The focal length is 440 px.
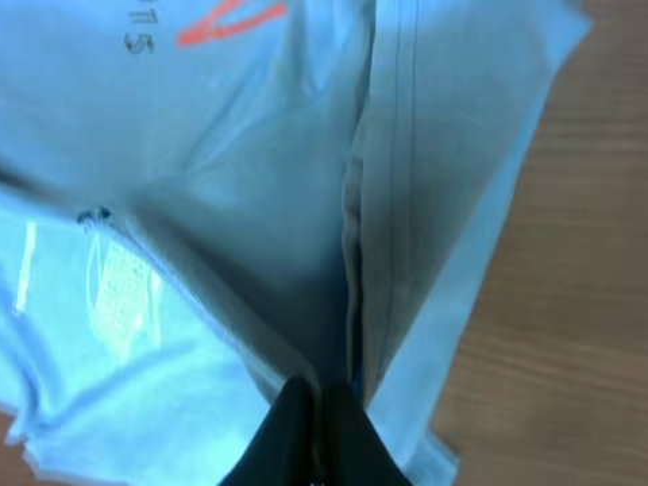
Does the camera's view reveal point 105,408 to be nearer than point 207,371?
No

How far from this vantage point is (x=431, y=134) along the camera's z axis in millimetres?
218

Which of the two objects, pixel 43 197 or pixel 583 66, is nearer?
pixel 583 66

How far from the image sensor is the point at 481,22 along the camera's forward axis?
20.2 cm

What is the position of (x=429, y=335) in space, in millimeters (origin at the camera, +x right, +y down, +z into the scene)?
(60, 52, 249)

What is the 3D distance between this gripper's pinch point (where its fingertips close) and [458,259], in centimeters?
16.0

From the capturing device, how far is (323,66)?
0.224 m

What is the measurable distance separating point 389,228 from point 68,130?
0.662 feet

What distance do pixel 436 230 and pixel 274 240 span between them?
3.49 inches

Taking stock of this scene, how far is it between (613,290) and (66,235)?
12.84 inches

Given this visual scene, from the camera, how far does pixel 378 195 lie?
0.748 ft

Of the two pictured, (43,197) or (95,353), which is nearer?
(43,197)

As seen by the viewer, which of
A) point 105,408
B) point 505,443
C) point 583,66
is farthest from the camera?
point 105,408

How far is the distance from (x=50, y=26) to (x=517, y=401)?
346 mm

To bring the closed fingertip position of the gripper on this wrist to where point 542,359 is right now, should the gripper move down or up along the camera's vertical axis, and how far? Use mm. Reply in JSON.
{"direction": "down", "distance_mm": 32}

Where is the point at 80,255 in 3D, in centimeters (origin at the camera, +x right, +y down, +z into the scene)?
(-16.1, 0.8, 28.5)

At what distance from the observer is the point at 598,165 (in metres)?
0.214

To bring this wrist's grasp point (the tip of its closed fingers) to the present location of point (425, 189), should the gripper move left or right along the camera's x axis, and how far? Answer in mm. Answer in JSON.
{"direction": "right", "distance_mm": 54}

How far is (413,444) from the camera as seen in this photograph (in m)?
0.274

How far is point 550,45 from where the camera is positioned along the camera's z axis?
0.666 ft

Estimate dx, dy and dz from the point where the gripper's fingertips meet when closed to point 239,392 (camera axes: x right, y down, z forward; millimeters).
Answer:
(-54, 64, 193)

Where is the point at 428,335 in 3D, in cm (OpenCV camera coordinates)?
(5.9, 5.2, 24.9)

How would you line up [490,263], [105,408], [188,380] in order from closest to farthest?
[490,263]
[188,380]
[105,408]

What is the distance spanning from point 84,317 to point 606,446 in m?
0.339

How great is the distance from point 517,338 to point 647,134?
0.395 feet

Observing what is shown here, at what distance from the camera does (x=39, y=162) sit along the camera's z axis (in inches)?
10.66

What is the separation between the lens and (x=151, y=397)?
305 millimetres
